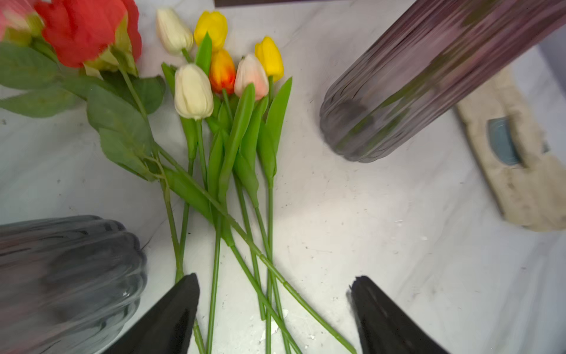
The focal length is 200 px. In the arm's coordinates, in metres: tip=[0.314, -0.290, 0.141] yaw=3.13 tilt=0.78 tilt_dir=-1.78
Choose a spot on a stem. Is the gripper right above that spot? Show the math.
Stem: at (236, 180)
Going straight down, the gripper lands at: (257, 260)
Offset right in the image: about -0.025 m
Offset up in the image: about 0.079 m
Image right, in the arm's axes = (cos(yaw), sin(yaw)) = (cos(3.13), sin(3.13)) = (-1.000, 0.012)
Image up, in the arm's axes = (-sin(yaw), cos(yaw)) = (-0.012, -1.000)
Move = offset right * image right + offset up * image up = -0.025 * (-1.000, 0.012) + 0.079 * (-0.012, -1.000) = (0.024, -0.079) m
Goal = tip + move = (0.314, -0.290) + (0.024, -0.079) = (0.338, -0.369) m
Distance to move = sqrt(0.024^2 + (-0.079)^2) = 0.083 m
Lined up (within 0.02 m)? 0.083 >= 0.02, so no
